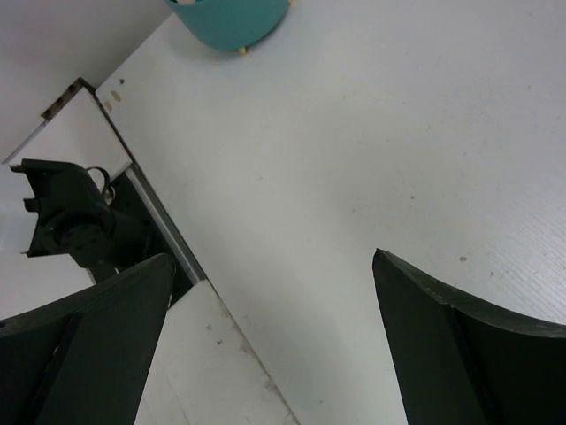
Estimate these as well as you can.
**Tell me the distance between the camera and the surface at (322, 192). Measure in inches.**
14.4

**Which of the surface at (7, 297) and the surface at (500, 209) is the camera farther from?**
surface at (7, 297)

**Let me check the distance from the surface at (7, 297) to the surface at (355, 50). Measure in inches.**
22.5

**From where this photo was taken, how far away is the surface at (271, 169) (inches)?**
15.5

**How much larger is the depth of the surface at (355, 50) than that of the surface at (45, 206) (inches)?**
4.3

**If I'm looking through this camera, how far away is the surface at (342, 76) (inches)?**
15.5

